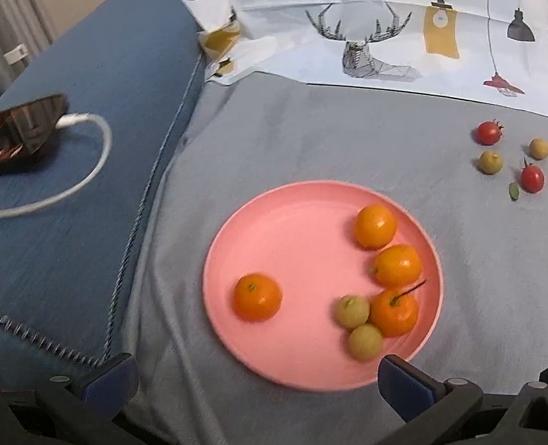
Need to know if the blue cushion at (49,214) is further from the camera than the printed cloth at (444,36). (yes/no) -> No
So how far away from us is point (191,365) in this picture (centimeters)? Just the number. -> 25.4
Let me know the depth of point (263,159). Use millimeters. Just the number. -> 414
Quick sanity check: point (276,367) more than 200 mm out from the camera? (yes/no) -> Yes
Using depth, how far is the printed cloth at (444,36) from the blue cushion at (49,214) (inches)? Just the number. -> 25.7
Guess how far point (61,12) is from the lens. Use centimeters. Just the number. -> 75.2
